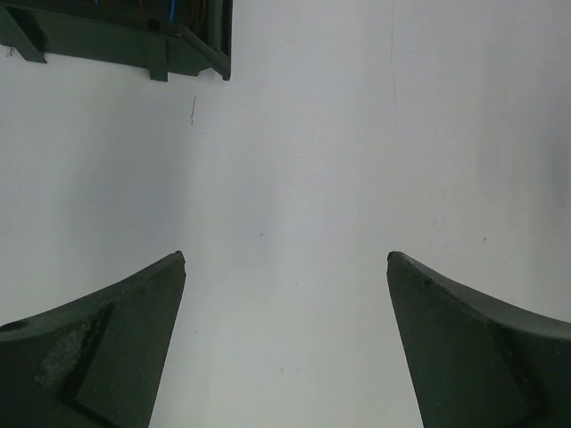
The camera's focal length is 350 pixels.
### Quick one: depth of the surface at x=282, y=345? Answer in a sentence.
The camera is 31.7 cm from the surface at x=282, y=345.

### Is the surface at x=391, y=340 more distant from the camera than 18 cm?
yes

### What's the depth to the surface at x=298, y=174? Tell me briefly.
Estimated at 32.9 cm.

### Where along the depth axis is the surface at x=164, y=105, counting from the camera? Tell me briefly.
Roughly 29.6 cm from the viewpoint.

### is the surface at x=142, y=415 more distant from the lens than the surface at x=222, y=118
no

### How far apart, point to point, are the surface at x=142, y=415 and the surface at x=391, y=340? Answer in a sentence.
My estimate is 29.3 cm.

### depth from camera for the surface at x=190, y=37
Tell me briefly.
About 24.1 cm from the camera.

